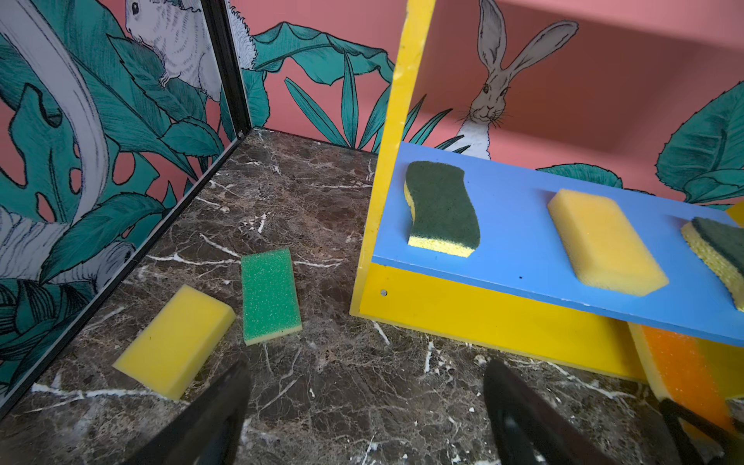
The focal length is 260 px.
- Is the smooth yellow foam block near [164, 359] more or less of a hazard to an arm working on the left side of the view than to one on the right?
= more
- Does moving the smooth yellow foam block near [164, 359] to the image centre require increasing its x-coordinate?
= yes
